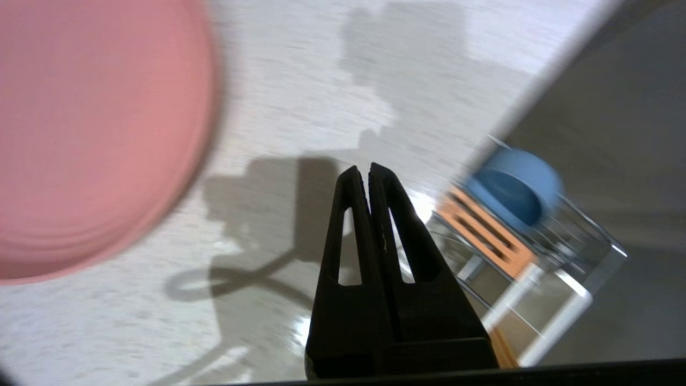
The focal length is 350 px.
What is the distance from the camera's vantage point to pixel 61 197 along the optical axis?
0.20m

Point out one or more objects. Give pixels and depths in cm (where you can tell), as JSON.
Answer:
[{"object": "bowl", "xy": [512, 188]}, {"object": "pink plate", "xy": [91, 134], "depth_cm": 20.6}]

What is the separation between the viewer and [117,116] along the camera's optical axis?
20.6 centimetres

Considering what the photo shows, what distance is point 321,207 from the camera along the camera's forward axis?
0.20 m

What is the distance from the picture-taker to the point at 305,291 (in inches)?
7.77

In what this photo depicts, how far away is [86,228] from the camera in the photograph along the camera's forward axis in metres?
0.20

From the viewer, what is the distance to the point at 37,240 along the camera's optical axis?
0.20 metres

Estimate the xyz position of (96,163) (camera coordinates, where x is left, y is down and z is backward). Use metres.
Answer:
(0.146, -0.020, -0.205)

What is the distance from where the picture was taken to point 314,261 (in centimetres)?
19.9

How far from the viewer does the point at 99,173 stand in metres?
0.20
